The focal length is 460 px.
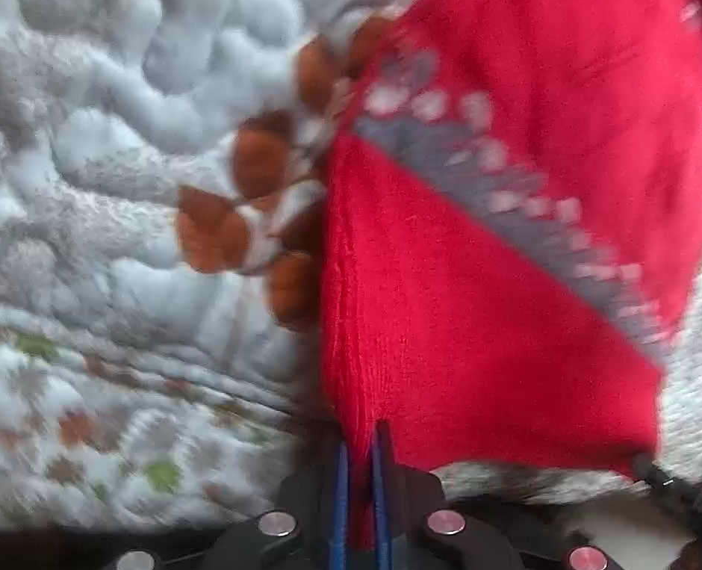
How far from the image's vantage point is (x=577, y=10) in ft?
0.535

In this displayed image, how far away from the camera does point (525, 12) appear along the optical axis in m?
0.156

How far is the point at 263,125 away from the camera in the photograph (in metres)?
0.132

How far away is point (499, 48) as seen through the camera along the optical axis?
0.513ft

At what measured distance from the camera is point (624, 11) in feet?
0.575

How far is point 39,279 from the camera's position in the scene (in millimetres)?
107

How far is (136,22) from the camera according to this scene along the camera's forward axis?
9.6cm

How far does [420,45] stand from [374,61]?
0.82 inches

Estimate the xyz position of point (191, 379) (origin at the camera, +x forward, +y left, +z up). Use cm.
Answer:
(14.3, 5.3, -3.1)

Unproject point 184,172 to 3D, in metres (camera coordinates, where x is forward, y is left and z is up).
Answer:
(0.123, 0.048, 0.033)

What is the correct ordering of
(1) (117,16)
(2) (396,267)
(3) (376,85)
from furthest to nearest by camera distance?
1. (2) (396,267)
2. (3) (376,85)
3. (1) (117,16)

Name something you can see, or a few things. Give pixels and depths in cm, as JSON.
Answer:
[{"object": "red knit garment", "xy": [508, 256], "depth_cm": 20.5}]

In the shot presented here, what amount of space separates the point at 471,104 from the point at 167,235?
0.401ft

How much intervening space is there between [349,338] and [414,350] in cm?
4.4

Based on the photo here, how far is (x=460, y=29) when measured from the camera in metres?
0.149

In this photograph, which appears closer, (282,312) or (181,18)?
(181,18)

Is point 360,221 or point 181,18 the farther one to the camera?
point 360,221
